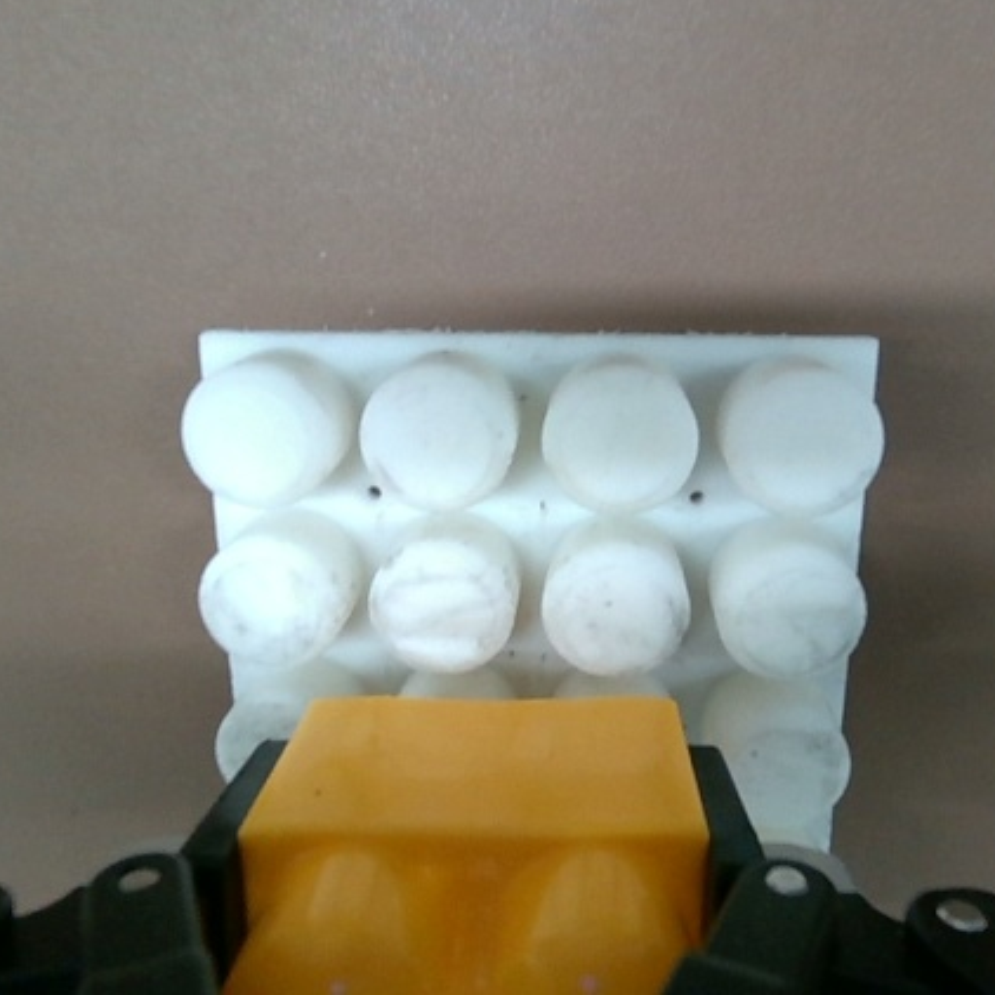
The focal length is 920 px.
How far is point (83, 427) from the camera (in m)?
0.185
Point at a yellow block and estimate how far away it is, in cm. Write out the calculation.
Location: (470, 821)
Edge pixels: (239, 846), (710, 846)
Size in the image = 710 - 239 = 471 px
Real size ≈ 6.2 cm
Distance from the camera = focal length × real size / size in the image = 920 × 6.2 / 471 = 12.1 cm
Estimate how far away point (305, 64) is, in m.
0.165
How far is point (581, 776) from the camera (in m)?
0.131
